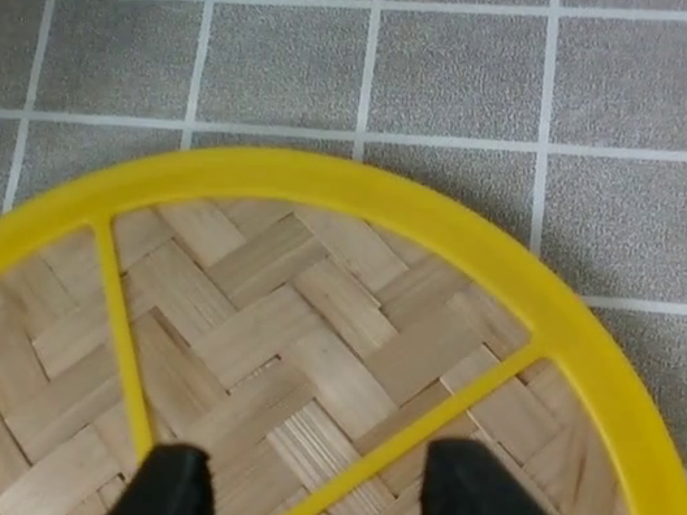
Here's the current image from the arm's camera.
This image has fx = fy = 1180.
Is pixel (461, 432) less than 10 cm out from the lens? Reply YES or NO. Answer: NO
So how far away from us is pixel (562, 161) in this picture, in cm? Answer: The z-distance from the camera to pixel (562, 161) is 31.2 cm.
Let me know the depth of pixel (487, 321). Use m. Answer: The z-distance from the camera to pixel (487, 321) is 0.284 m.
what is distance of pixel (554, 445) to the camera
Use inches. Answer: Looking through the camera, pixel (554, 445) is about 10.8 in away.
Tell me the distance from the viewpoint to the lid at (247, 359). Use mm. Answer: The lid at (247, 359) has a depth from the camera of 282 mm.
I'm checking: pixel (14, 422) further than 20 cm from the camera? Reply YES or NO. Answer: YES
